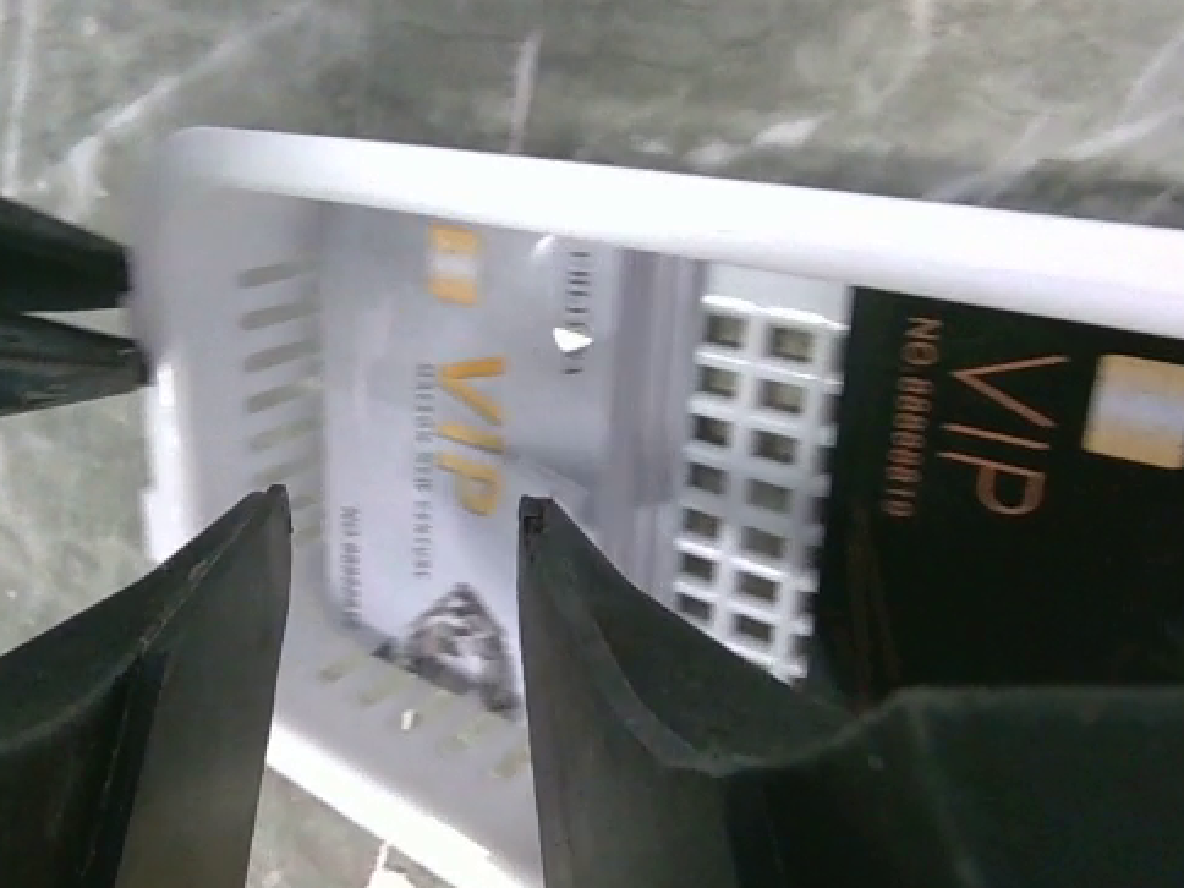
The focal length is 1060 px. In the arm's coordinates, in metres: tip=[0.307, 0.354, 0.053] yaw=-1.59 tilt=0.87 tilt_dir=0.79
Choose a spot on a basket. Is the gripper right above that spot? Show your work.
Basket: pixel (392, 747)
Spot straight below the gripper: (509, 462)
Offset right in the picture ≈ -0.008 m
Offset up in the picture ≈ -0.046 m
Picture right, in the arm's axes = (cos(yaw), sin(yaw)) = (cos(-1.59), sin(-1.59)) = (-0.019, -1.000)
Picture up, in the arm's axes = (-sin(yaw), cos(yaw)) = (1.000, -0.019)
Move = offset right × picture right + offset up × picture up = -0.008 × (-0.019, -1.000) + (-0.046) × (1.000, -0.019) = (-0.046, 0.009) m
Target = tip + move = (0.307, 0.354) + (-0.046, 0.009) = (0.261, 0.363) m
Distance to move = √((-0.046)² + 0.009²) = 0.047 m
Lined up (within 0.02 m)? 0.047 ≥ 0.02, so no
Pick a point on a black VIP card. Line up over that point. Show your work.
Black VIP card: pixel (1141, 510)
Spot straight below the gripper: (509, 462)
Offset right in the picture ≈ 0.084 m
Offset up in the picture ≈ 0.018 m, ignoring height (the point only appears below the landing spot because of the viewpoint)
Picture right, in the arm's axes = (cos(yaw), sin(yaw)) = (cos(-1.59), sin(-1.59)) = (-0.019, -1.000)
Picture up, in the arm's axes = (-sin(yaw), cos(yaw)) = (1.000, -0.019)
Move = offset right × picture right + offset up × picture up = 0.084 × (-0.019, -1.000) + 0.018 × (1.000, -0.019) = (0.016, -0.084) m
Target = tip + move = (0.307, 0.354) + (0.016, -0.084) = (0.323, 0.270) m
Distance to move = √(0.016² + (-0.084)²) = 0.086 m
Lined up already (within 0.02 m)? 0.086 ≥ 0.02, so no
